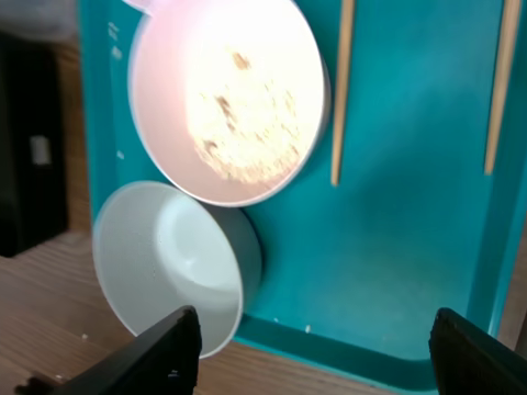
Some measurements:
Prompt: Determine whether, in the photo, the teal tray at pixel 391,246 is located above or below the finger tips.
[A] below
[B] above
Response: B

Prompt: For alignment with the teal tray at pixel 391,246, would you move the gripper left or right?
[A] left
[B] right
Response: B

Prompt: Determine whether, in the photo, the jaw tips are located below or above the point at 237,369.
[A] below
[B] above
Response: B

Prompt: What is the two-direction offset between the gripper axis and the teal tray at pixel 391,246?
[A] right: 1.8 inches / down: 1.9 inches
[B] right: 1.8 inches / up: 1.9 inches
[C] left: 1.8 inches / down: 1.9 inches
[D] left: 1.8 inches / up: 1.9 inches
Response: A

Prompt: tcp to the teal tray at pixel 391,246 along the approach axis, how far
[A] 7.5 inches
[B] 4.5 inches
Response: B

